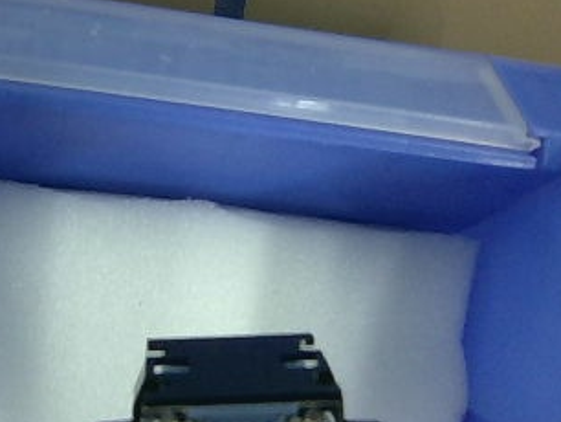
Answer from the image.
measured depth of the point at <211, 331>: 0.246 m
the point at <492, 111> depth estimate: 0.230 m
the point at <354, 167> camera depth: 0.229 m
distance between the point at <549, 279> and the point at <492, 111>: 0.046 m
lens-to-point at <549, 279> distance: 0.234 m
